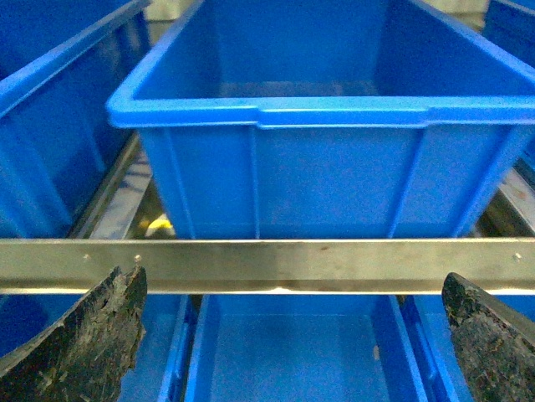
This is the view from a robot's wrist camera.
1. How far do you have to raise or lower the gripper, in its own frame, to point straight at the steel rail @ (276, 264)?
down by 0.139 meters
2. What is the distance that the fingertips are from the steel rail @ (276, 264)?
0.221 meters
